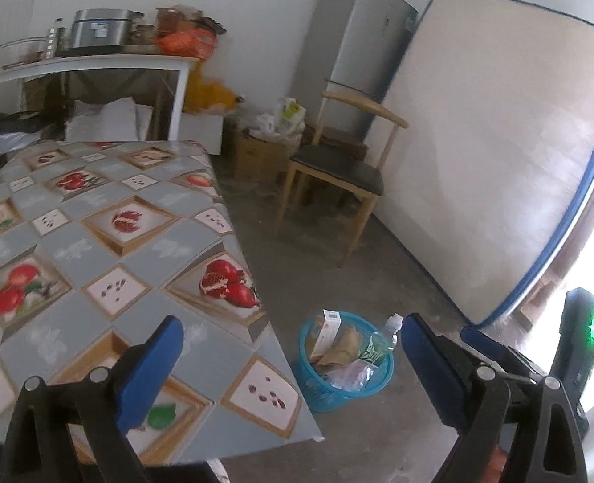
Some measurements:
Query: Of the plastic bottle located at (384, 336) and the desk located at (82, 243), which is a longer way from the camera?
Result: plastic bottle
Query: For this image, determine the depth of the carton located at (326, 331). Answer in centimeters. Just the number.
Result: 65.8
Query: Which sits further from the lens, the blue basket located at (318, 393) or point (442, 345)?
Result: blue basket located at (318, 393)
